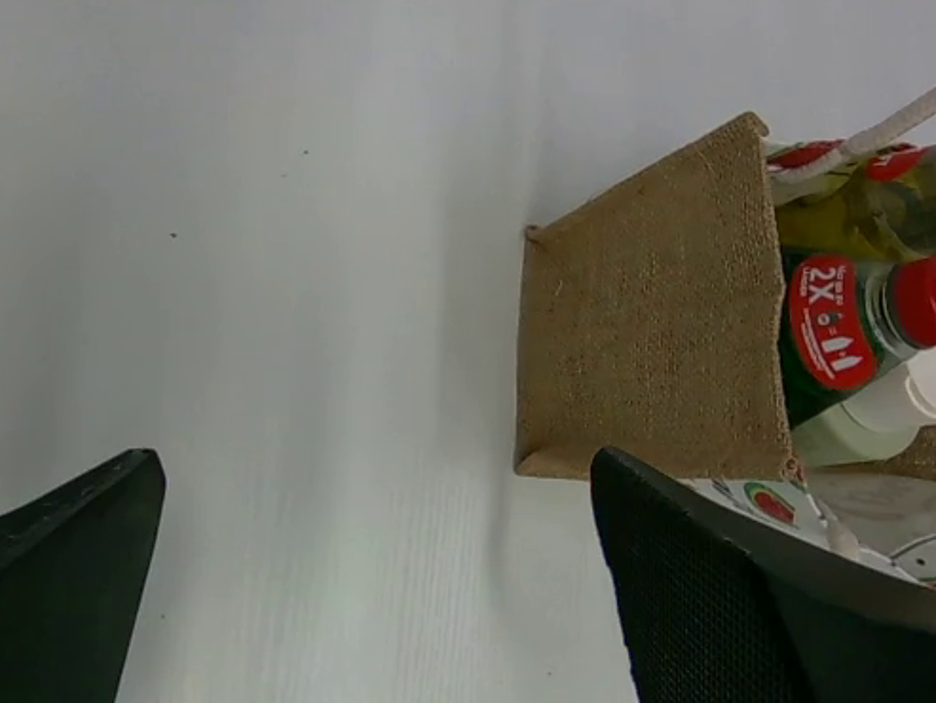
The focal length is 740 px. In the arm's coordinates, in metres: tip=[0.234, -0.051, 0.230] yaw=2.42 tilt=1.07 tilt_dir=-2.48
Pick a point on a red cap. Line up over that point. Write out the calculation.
Red cap: pixel (927, 293)
Where the gripper would land: (232, 487)
Error right in the picture: about 0.203 m
Error up in the picture: about 0.060 m
Picture right, in the arm's axes = (cos(yaw), sin(yaw)) = (cos(2.42), sin(2.42)) = (-0.751, 0.661)
Picture up, in the arm's axes = (-sin(yaw), cos(yaw)) = (-0.661, -0.751)
Move = error right * picture right + error up * picture up = 0.203 * (-0.751, 0.661) + 0.060 * (-0.661, -0.751) = (-0.192, 0.089) m
Goal = tip + move = (0.234, -0.051) + (-0.192, 0.089) = (0.042, 0.038) m
Distance to move = sqrt((-0.192)^2 + 0.089^2) = 0.212 m
Lined up already (within 0.02 m)? 0.212 >= 0.02, so no
